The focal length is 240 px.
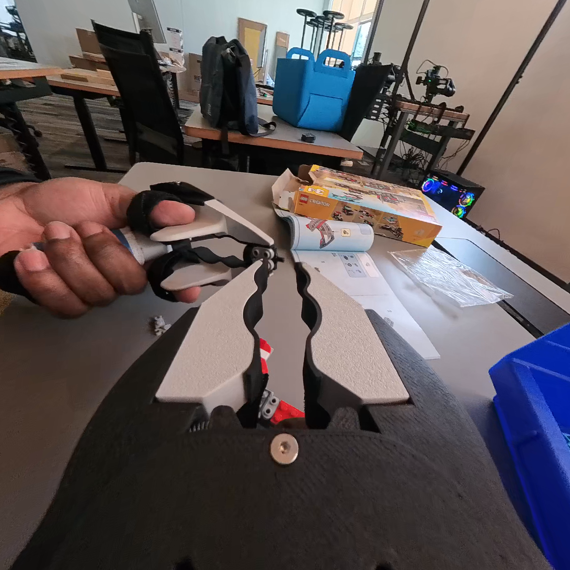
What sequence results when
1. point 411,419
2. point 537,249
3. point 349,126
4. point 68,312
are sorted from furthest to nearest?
point 537,249 > point 349,126 > point 68,312 > point 411,419

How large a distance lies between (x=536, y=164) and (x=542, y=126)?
0.301 m

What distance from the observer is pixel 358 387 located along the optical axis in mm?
67

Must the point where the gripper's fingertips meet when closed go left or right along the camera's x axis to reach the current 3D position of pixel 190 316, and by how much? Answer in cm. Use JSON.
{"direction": "left", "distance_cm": 3.4}

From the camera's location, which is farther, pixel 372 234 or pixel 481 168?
pixel 481 168

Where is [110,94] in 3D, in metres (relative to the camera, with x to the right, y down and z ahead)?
(-1.380, -1.504, 1.889)

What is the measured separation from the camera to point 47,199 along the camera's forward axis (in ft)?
0.536

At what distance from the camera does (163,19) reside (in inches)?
182.76

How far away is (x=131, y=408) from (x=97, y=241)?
139 millimetres

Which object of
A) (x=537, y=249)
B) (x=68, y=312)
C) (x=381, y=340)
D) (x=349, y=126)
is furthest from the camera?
(x=537, y=249)

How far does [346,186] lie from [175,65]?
18.137ft

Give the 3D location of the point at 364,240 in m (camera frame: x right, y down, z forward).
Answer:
(0.122, -0.068, 0.367)

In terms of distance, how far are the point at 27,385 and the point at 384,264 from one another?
0.417 meters

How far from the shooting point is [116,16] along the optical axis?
432.8 centimetres

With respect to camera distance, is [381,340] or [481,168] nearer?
[381,340]

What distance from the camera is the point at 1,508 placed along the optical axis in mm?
130

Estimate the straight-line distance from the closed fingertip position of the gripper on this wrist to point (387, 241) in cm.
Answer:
35.0

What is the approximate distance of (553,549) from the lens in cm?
13.4

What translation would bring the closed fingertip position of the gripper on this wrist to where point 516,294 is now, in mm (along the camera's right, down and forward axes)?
(364, 30, 221)

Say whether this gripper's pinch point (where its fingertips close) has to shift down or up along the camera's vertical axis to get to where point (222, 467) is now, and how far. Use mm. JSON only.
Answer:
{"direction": "down", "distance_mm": 51}

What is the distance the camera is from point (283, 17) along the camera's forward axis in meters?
4.926

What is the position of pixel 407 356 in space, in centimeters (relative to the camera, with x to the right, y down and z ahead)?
(4.0, 2.3, 7.7)

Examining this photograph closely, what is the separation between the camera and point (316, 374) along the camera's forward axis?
71 millimetres

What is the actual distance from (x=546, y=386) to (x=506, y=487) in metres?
0.089

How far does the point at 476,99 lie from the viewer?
8.410 ft

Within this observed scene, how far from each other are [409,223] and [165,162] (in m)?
1.448

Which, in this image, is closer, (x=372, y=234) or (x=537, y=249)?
(x=372, y=234)
